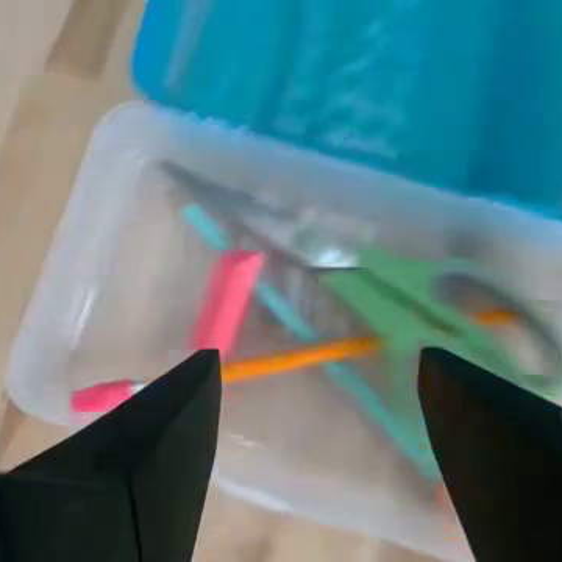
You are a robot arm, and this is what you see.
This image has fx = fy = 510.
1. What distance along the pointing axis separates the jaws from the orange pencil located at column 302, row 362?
0.093 m.
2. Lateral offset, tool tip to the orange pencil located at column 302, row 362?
Left: 0.001 m.
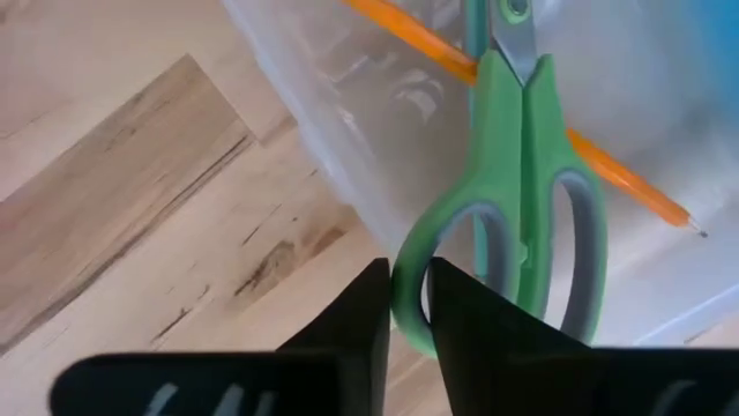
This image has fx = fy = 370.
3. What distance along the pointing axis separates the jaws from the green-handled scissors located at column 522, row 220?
0.007 m.
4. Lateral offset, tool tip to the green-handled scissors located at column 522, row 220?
Right: 0.033 m.
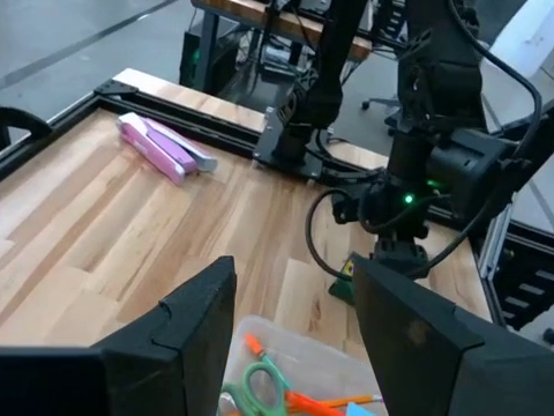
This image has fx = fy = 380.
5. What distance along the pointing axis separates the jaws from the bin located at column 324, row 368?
0.243 m.
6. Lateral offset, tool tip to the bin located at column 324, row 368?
Right: 0.056 m.
